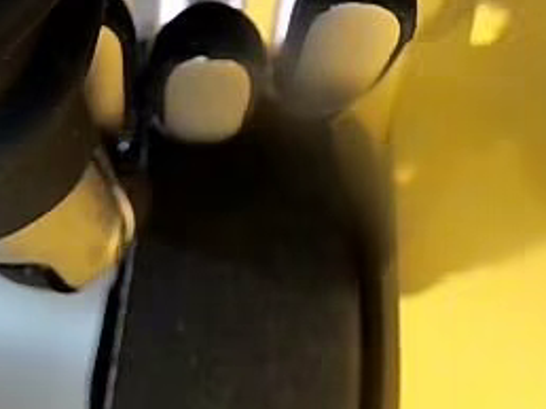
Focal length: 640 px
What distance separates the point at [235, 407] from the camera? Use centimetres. 14.3
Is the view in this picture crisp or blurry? It is blurry, with soft edges on most things.
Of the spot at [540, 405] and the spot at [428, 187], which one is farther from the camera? spot at [428, 187]
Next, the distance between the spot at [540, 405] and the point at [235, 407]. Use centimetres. 5.8
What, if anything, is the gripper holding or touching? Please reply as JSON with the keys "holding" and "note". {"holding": "unclear", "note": "The view is too close and blurry to tell which dark parts belong to the gripper and whether it is touching anything."}
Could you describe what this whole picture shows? It is a blurry close-up filled mostly by dark shapes, including a long, flat-looking dark form running down the middle. Rounded pale patches with black rims sit along the top, and a tan, shiny shape is at the left. The right side is bright yellow, and the lower left corner is a pale bluish white.
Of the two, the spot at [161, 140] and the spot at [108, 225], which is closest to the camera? spot at [108, 225]
